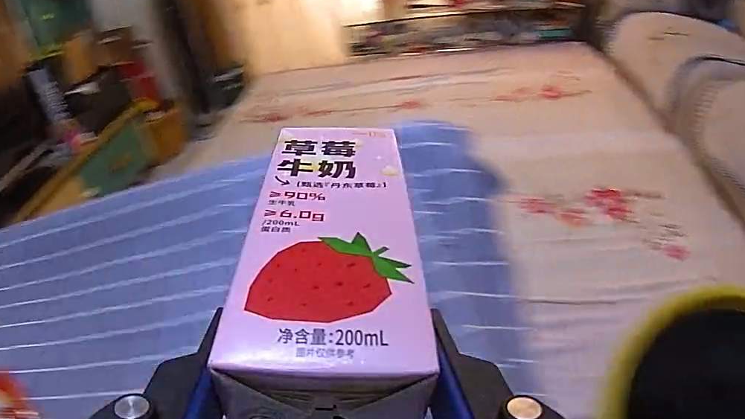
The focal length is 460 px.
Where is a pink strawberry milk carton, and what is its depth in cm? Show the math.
Location: (331, 271)
Opposite edges: (229, 291), (426, 291)
Apparent size = 426 - 229 = 197 px
True size ~ 4.8 cm
Distance from the camera = focal length * true size / apparent size = 460 * 4.8 / 197 = 11.2 cm
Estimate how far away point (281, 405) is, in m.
0.10
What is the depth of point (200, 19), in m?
2.41
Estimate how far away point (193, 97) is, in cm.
239.3
